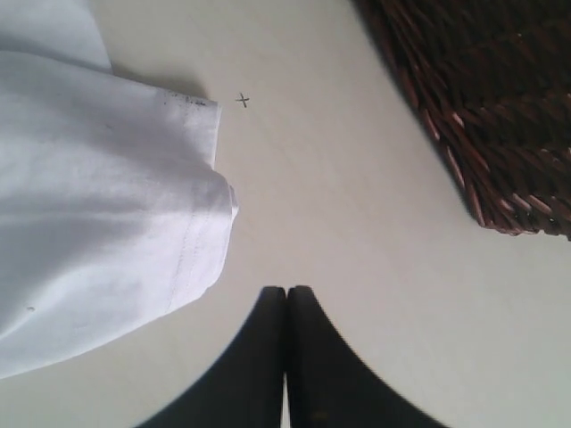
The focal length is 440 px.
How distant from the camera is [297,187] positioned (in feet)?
0.99

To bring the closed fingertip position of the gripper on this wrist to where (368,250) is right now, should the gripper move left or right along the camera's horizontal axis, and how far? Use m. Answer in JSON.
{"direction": "right", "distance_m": 0.061}

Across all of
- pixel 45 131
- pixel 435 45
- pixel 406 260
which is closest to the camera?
pixel 45 131

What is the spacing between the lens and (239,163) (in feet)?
0.94

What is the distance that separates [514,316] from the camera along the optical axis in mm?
384

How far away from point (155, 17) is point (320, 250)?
0.602 feet

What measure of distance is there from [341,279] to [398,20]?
0.18m

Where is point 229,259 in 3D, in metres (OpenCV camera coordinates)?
(-0.035, 0.040, 0.283)

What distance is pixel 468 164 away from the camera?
33.2 centimetres

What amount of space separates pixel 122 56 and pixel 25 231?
11.2 centimetres

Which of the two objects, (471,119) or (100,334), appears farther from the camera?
(471,119)

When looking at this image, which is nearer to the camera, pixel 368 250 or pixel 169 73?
pixel 169 73

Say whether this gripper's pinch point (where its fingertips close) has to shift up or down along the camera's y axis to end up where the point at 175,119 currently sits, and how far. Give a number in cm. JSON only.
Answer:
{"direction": "up", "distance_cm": 8.1}

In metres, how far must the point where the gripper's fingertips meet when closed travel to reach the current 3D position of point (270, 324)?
0.03

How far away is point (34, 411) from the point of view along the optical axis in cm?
23.8

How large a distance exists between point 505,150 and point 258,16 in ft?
0.61

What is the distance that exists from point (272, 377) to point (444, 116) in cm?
28.1

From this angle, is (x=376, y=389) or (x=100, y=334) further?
(x=100, y=334)

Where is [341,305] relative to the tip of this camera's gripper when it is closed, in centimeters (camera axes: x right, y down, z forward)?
(3.9, 4.4, 19.5)

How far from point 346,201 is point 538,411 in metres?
0.27

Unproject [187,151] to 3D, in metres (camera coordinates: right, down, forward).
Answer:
(-0.060, -0.028, 0.273)

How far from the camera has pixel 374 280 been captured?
327mm

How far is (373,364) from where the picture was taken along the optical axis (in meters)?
0.33

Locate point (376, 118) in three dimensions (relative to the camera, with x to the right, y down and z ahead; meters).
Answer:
(0.070, -0.059, 0.330)

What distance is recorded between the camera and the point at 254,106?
29.1 cm

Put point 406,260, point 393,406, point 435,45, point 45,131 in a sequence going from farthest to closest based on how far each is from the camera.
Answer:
point 406,260 → point 435,45 → point 45,131 → point 393,406

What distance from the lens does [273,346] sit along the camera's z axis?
0.09m
